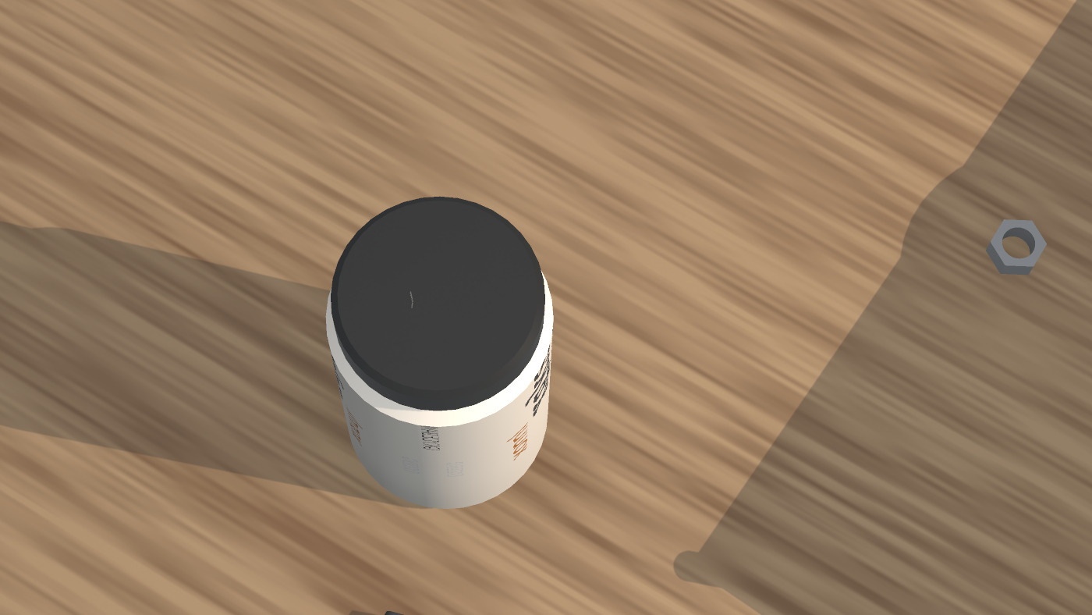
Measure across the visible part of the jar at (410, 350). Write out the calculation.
True size ≈ 6.2 cm
Opposite edges: (329, 346), (551, 358)
Size in the image = sqrt((551 - 329)^2 + (358 - 346)^2) = 222 px
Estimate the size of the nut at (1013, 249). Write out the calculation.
True size ≈ 2.0 cm
Opposite edges: (1000, 273), (1031, 221)
Size in the image = sqrt((1031 - 1000)^2 + (273 - 221)^2) = 61 px
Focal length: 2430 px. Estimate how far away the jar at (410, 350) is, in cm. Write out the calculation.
Depth = focal length * true size / size in the image = 2430 * 6.2 / 222 = 67.9 cm
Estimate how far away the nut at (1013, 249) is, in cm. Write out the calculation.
Depth = focal length * true size / size in the image = 2430 * 2.0 / 61 = 79.7 cm
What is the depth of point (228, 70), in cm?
81.9
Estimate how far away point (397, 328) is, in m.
0.664
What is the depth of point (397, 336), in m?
0.663
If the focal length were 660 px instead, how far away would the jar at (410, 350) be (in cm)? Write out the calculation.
Depth = focal length * true size / size in the image = 660 * 6.2 / 222 = 18.4 cm
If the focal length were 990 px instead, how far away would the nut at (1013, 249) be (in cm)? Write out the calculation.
Depth = focal length * true size / size in the image = 990 * 2.0 / 61 = 32.5 cm
